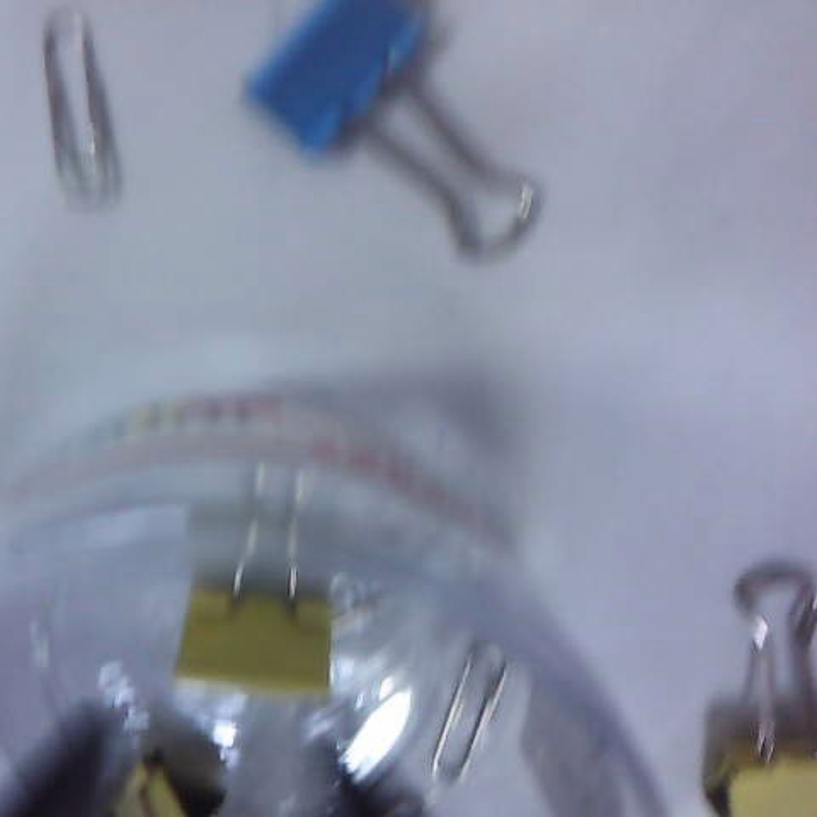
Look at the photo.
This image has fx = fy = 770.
gripper to the blue binder clip located at (356, 50): go left or go right? Answer in a sentence. -> Compared with the jaws, the blue binder clip located at (356, 50) is off to the right.
Sighting down the gripper, is the yellow clip located at (257, 642) within 0.04 m of that line? -> Yep.
How far past the fingertips, in the pointing direction, is the blue binder clip located at (356, 50)? Answer in a sentence. -> Depth-wise, along the approach, the blue binder clip located at (356, 50) lies in front of the fingers by 0.064 m.
Is the blue binder clip located at (356, 50) higher or lower than the gripper's aim point in the wrist camera, and by what distance? Answer in a sentence. -> In the wrist view, the vertical jog that puts the tool tip in line with the blue binder clip located at (356, 50) is 0.066 m up.
